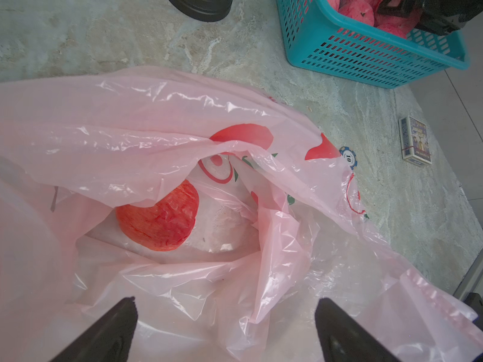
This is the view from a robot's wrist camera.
approach-axis distance from the gripper tips to the red apple at column 159, row 219 ... 2.9 inches
end effector lateral offset to the red apple at column 159, row 219 ... 2.2 inches to the left
